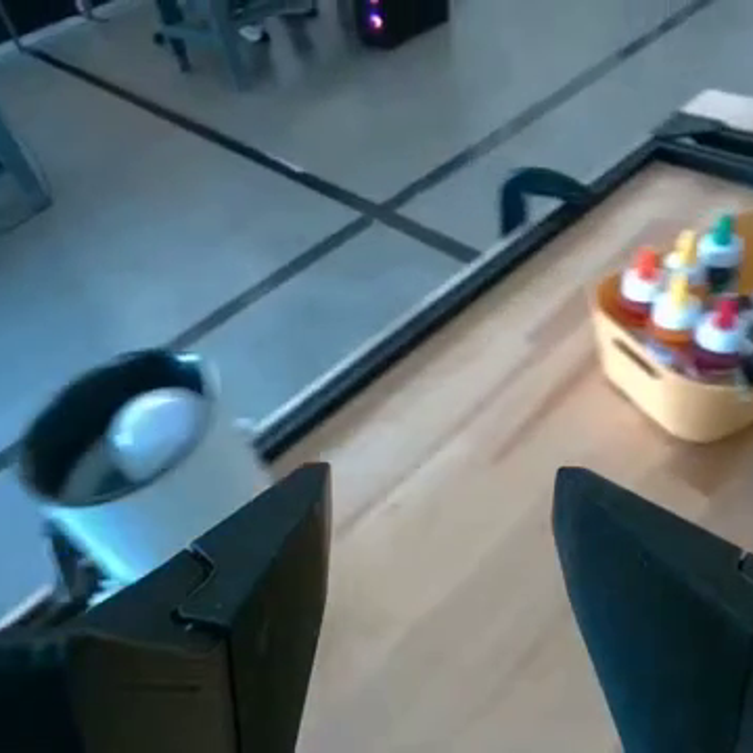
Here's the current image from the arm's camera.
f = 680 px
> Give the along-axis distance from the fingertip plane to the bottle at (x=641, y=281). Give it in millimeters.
I'd say 391 millimeters.
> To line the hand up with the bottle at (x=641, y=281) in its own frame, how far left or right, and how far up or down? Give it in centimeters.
Move the gripper 17.0 centimeters to the right and 4.3 centimeters down.
